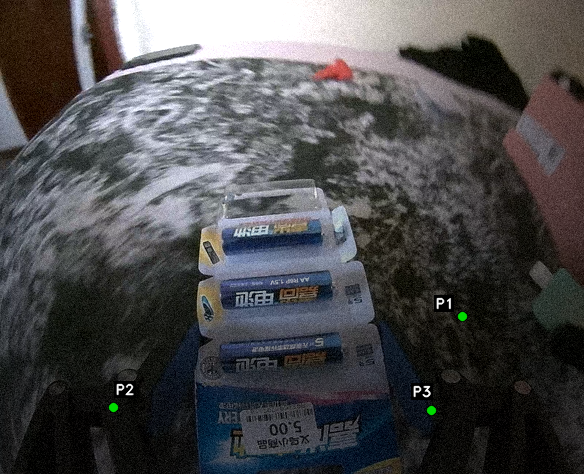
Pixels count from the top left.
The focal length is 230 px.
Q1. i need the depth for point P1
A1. approximately 14.4 cm

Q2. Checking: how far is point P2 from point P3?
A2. approximately 10.6 cm

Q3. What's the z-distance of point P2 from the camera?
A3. approximately 5.2 cm

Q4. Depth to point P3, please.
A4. approximately 5.7 cm

